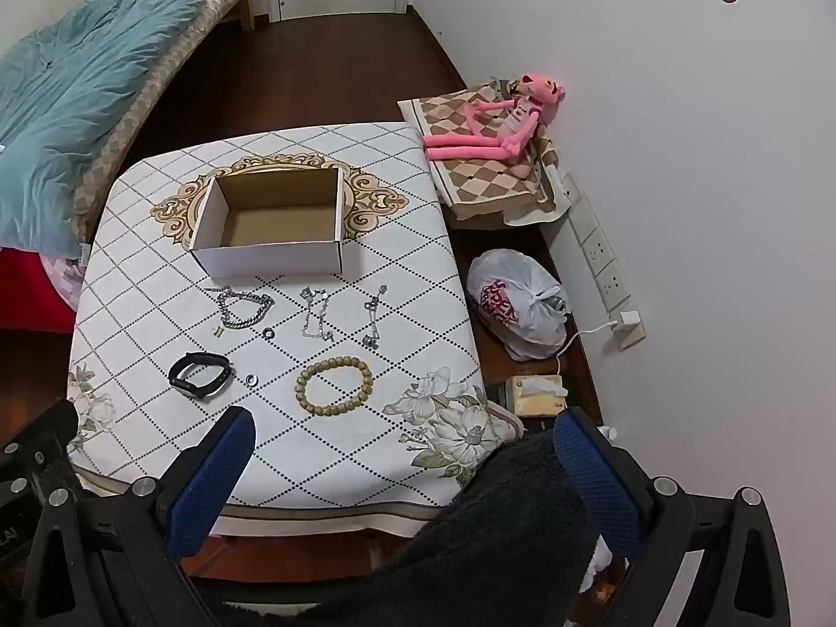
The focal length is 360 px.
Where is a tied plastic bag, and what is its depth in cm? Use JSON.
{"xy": [516, 308], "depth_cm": 75.1}
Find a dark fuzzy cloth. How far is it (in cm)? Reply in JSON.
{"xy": [499, 538], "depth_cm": 25.5}
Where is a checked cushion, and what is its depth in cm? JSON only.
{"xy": [481, 185], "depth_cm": 84.6}
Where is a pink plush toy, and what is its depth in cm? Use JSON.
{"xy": [525, 114], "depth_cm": 78.4}
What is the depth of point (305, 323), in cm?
41.3
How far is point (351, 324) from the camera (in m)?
0.42
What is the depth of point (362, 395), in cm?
37.8
